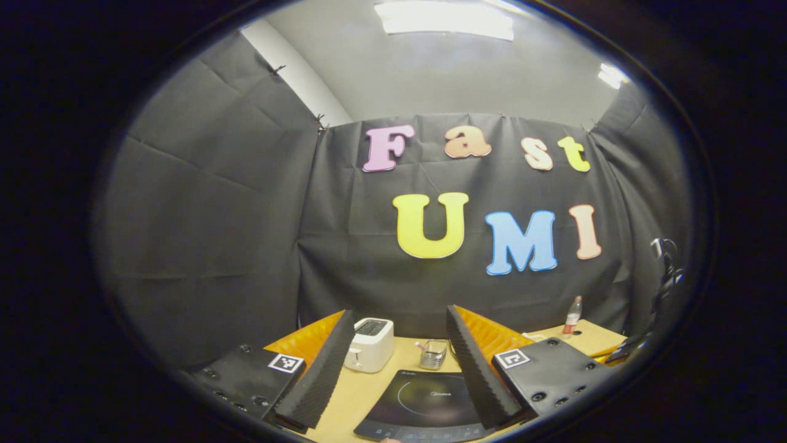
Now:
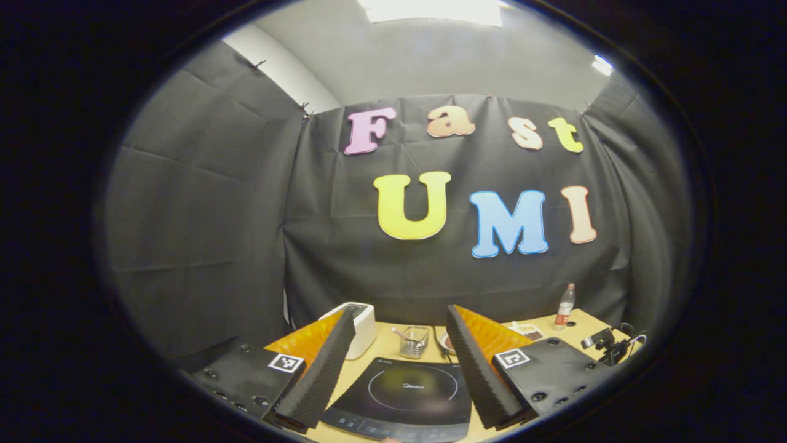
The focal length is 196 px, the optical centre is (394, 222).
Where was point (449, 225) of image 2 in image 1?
[466, 244]
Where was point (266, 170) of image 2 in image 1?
[283, 182]
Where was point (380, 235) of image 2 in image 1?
[399, 254]
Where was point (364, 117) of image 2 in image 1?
[382, 134]
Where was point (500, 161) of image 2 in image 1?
[514, 182]
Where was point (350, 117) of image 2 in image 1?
[368, 133]
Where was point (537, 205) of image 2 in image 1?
[548, 225]
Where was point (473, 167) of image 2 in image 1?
[489, 188]
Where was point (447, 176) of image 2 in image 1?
[465, 197]
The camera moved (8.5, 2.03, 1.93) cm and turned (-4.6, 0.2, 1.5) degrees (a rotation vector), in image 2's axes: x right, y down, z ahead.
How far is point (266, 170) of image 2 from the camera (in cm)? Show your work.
Match in image 1: (283, 182)
Lens distortion: too large to triangulate
Depth by eye ≈ 81.1 cm
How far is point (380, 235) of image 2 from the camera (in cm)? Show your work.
Match in image 1: (399, 254)
Lens distortion: small
Corrected for the turn = (399, 254) rotated by (4.6, -0.2, -1.5) degrees = (399, 238)
Shift in x = 399 − 380 = 19 px
Pixels from centre = 399 − 394 = 5 px
Depth = (focal length × move right − pixels from centre × move ahead) ÷ shift = (196 × 8.5 − 5 × 1.93) ÷ 19 = (1666 − 9.65) ÷ 19 = 1656.35 ÷ 19 = 87.2 cm
